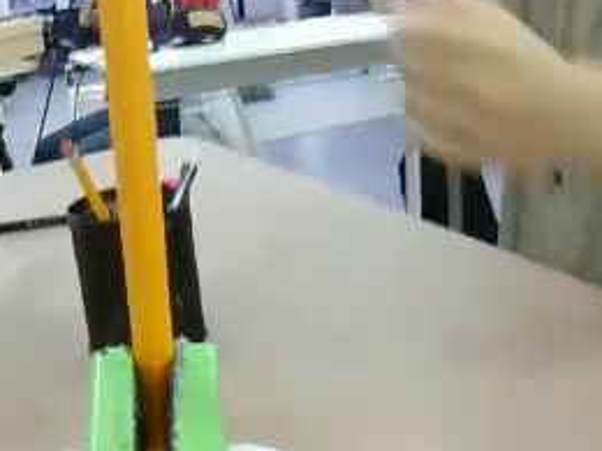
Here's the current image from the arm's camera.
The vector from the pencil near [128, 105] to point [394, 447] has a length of 34 cm.
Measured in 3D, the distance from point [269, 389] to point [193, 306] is 8 cm.
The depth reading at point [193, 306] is 52 cm.
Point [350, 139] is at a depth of 462 cm.
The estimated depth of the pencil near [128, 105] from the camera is 12 cm.
